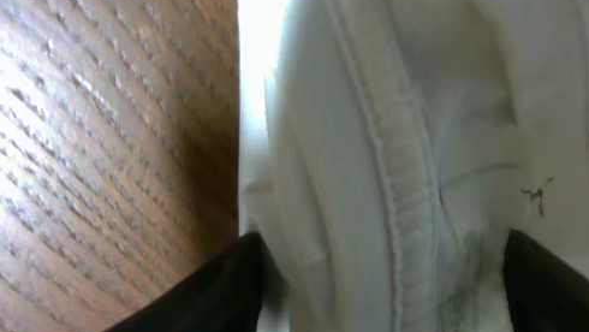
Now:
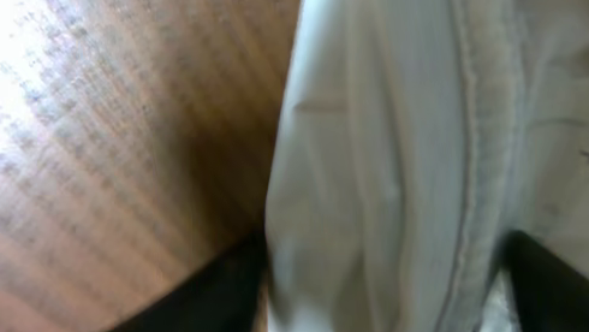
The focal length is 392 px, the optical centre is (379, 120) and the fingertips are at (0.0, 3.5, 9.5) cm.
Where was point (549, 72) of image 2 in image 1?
[463, 128]
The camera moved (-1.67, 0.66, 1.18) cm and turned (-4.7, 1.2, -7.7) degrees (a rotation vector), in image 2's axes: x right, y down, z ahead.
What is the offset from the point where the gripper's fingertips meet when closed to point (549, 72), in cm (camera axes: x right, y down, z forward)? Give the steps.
In image 1: (463, 128)
Lens distortion: small
Without the rotation = (463, 128) rotated by (4.7, -1.2, 7.7) degrees = (455, 107)
Disparity in x = 455 - 549 = -94 px
Pixels from centre = 455 - 379 = 76 px
Depth = (focal length * move right - pixels from centre * move ahead) / disparity = (392 * (-1.67) - 76 * 1.18) / (-94) = (-654.64 - 89.68) / (-94) = -744.32 / (-94) = 7.9 cm
Right of the camera = (x - centre x) * depth / focal length = (549 - 379) * 7.9 / 392 = 3.4 cm
Down from the camera = (y - centre y) * depth / focal length = (72 - 120) * 7.9 / 392 = -1.0 cm
From the fingertips = (right, down, depth) - fingertips = (3.4, -1.0, 7.9) - (0.0, 3.5, 9.5) = (3.4, -4.5, -1.6) cm
Between the fingers? no
